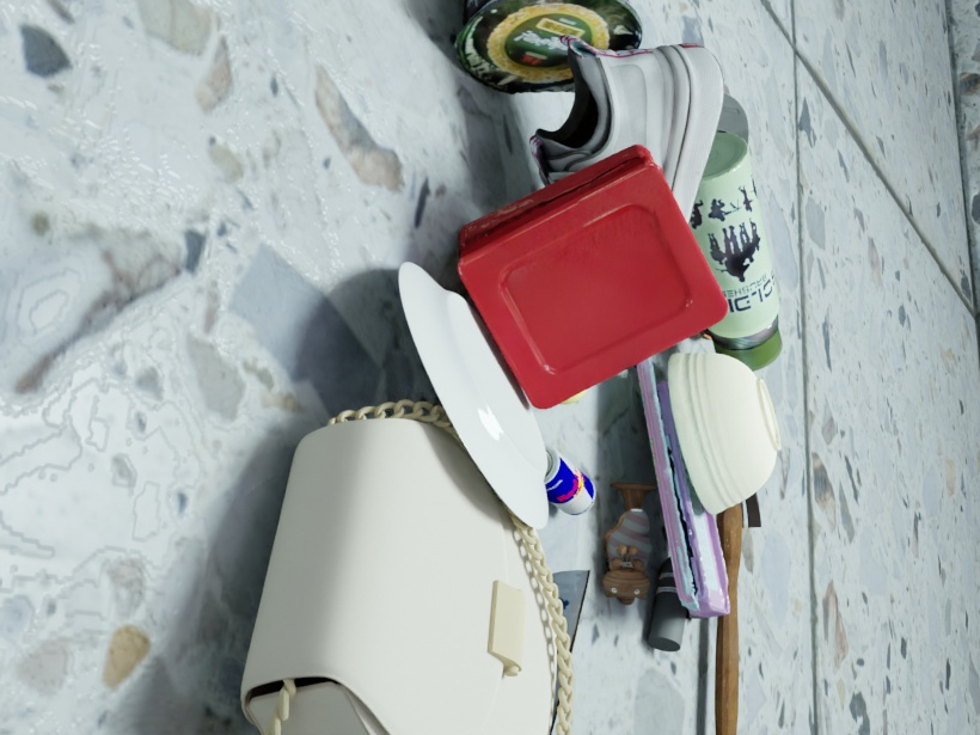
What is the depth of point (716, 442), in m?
0.960
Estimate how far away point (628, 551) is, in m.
0.889
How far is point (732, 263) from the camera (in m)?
0.956
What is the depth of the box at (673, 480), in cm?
95.8
